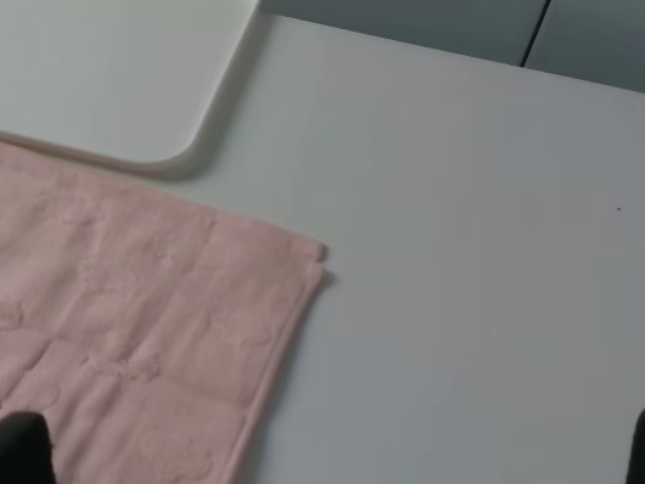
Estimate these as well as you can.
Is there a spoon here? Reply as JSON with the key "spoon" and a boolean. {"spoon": false}
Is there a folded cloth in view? Yes, a folded cloth is in view.
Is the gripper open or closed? The gripper is open.
I want to know how far the tray at x=84, y=46 is from the camera. Round it. I'd say 54cm.
How far off is point x=632, y=336 from whoever took this picture? Round it. It's roughly 46cm from the lens.
